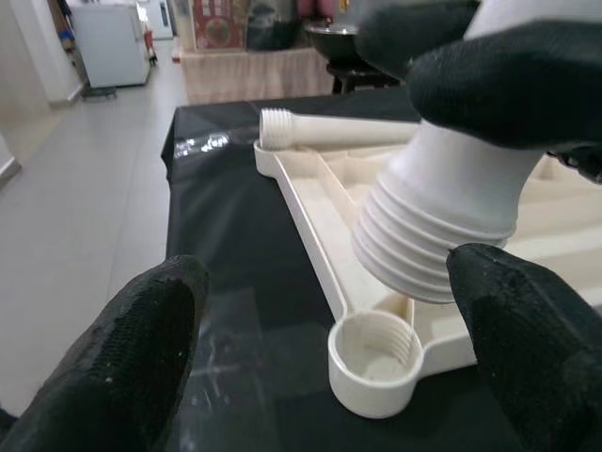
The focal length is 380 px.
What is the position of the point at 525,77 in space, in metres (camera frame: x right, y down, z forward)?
(0.043, -0.029, 0.074)

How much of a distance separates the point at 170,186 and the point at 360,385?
37.7cm

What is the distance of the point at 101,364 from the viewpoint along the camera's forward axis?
0.060 m

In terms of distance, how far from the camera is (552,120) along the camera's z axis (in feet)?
0.255

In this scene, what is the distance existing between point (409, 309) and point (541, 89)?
0.637 feet

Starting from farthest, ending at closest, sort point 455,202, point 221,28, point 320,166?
point 221,28 > point 320,166 > point 455,202

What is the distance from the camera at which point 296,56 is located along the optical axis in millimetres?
1310

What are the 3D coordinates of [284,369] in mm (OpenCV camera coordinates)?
(-13, 97, 265)

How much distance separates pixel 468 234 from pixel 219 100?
1.346 metres

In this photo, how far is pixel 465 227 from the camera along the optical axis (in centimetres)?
12.6

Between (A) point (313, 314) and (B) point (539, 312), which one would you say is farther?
(A) point (313, 314)

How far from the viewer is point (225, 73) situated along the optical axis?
4.252ft

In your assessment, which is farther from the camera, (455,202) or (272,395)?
(272,395)

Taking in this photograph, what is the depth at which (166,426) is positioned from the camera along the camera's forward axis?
0.073 metres

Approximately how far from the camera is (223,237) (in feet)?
1.281

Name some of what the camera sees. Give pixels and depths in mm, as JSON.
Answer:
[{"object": "corner socket", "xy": [372, 363], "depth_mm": 233}]

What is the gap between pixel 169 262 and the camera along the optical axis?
89 mm

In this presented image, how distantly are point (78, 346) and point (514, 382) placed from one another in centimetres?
7.7
